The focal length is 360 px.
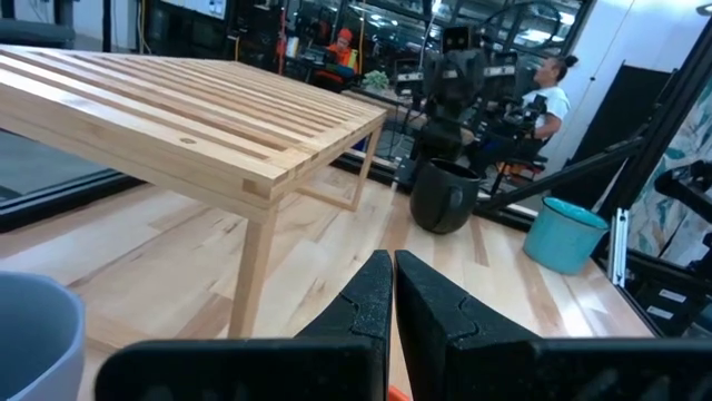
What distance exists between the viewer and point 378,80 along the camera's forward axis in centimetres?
216.1

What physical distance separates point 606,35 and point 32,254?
4.409 metres

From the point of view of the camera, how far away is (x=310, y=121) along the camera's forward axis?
1.078ft

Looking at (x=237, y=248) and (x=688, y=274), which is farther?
(x=688, y=274)

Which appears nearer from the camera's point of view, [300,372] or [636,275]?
[300,372]

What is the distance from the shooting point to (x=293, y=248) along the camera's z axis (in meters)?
0.444

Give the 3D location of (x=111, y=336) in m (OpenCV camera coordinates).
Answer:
(-0.191, 0.102, 0.275)

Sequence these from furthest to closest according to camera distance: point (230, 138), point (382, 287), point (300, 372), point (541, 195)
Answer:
point (541, 195), point (230, 138), point (382, 287), point (300, 372)

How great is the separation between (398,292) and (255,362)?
6.0 centimetres

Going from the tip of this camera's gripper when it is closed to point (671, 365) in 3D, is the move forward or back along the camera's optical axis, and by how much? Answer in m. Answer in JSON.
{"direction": "back", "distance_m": 0.074}

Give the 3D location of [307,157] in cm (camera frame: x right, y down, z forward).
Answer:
(-3.4, -3.1, 23.6)

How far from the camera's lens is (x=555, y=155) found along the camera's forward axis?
11.945 ft

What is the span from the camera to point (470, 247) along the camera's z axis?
59.0 cm

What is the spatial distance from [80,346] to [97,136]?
12.4 centimetres

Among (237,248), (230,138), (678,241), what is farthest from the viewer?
(678,241)

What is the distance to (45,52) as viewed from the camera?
1.059 ft

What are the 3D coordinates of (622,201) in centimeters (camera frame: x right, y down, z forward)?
(49.6, -0.6, 67.1)

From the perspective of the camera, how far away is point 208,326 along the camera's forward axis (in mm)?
308

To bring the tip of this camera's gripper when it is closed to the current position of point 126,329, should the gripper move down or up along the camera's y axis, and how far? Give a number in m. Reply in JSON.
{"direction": "down", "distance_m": 0.080}

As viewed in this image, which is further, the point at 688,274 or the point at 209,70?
the point at 688,274

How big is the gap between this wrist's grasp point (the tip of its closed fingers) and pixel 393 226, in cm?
47.7

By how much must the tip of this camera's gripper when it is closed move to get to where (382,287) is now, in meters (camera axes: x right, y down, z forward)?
(-0.005, -0.001, -0.031)

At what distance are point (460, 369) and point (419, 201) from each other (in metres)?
0.546

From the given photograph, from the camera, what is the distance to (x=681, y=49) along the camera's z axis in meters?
3.319

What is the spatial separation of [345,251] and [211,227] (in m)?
0.172

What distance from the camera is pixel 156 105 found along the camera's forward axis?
0.261m

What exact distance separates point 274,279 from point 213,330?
0.291 ft
